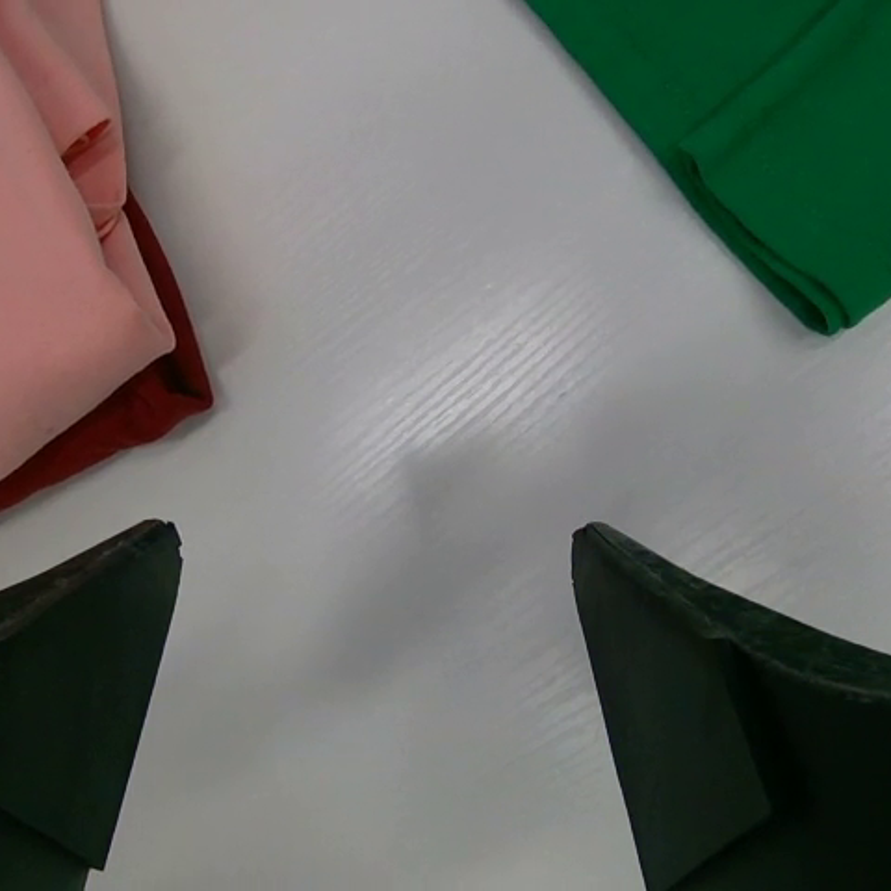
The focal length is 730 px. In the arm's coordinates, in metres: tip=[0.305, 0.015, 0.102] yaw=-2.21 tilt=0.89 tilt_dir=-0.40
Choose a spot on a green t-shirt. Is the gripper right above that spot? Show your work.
Green t-shirt: pixel (815, 125)
Going straight down, the gripper lands at: (460, 496)
Offset right in the image ≈ 0.102 m
Offset up in the image ≈ 0.106 m
Image right, in the arm's axes = (cos(yaw), sin(yaw)) = (cos(-2.21), sin(-2.21)) = (-0.597, -0.803)
Image up, in the arm's axes = (-sin(yaw), cos(yaw)) = (0.803, -0.597)
Move = offset right · image right + offset up · image up = 0.102 · (-0.597, -0.803) + 0.106 · (0.803, -0.597) = (0.024, -0.145) m
Target = tip + move = (0.305, 0.015) + (0.024, -0.145) = (0.329, -0.130) m
Length of the move = √(0.024² + (-0.145)²) = 0.147 m
Lined up (within 0.02 m)? 0.147 ≥ 0.02, so no
